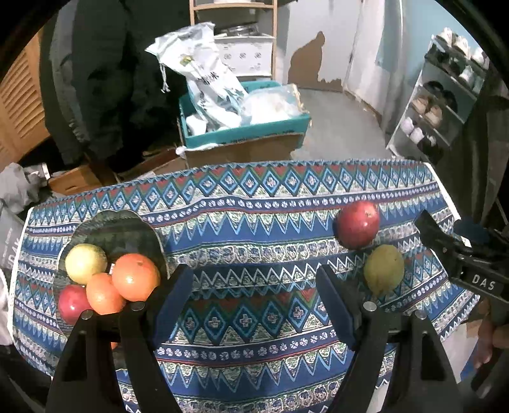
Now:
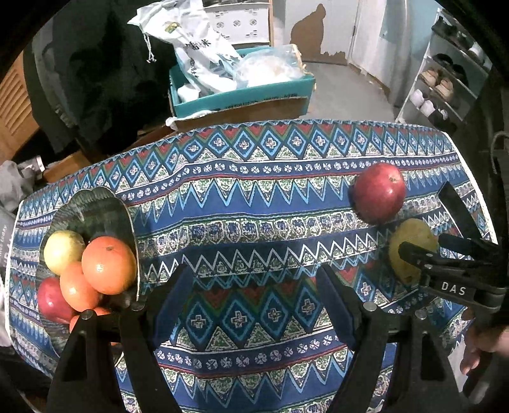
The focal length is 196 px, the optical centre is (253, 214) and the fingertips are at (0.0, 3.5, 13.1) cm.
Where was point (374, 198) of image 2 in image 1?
[352, 230]
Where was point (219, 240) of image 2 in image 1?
[231, 261]
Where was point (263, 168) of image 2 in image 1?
[265, 203]
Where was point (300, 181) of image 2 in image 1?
[294, 215]
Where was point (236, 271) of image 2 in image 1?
[244, 284]
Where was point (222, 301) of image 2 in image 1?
[233, 307]
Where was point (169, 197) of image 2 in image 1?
[187, 224]
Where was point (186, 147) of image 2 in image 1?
[201, 182]
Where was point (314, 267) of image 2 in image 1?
[302, 282]
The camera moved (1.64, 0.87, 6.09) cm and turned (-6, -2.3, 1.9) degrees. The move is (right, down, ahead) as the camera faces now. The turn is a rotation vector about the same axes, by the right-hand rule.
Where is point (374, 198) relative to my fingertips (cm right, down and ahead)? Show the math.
Match in image 1: (352, 230)
Lens distortion: too large to triangulate
Depth ~ 18.7 cm
Right of the camera ~ 13.5 cm
Down from the camera ~ -1.8 cm
Offset = (right, down, depth) - fingertips = (13.5, -1.8, 18.7) - (0.0, 3.5, 13.1) = (13.5, -5.3, 5.6) cm
Would closing now pinch that exact spot? no
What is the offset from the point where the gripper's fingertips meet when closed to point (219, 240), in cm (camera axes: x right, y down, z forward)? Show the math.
Match in image 1: (231, 261)
Lens distortion: small
With the camera's turn undone = (231, 261) rotated by (6, 2.3, -1.9) degrees = (240, 240)
Shift in x = 240 - 219 = 21 px
Pixels from centre = 240 - 253 = -13 px
Depth = (focal length * move right - pixels from centre * move ahead) / shift = (196 * 1.64 - (-13) * 6.09) / 21 = (321.44 - (-79.17)) / 21 = 400.61 / 21 = 19.1 cm
Right of the camera = (x - centre x) * depth / focal length = (219 - 253) * 19.1 / 196 = -3.3 cm
Down from the camera = (y - centre y) * depth / focal length = (240 - 214) * 19.1 / 196 = 2.5 cm
Offset = (right, down, depth) - fingertips = (-3.3, 2.5, 19.1) - (0.0, 3.5, 13.1) = (-3.3, -1.0, 6.0) cm
Would closing now pinch that exact spot? no
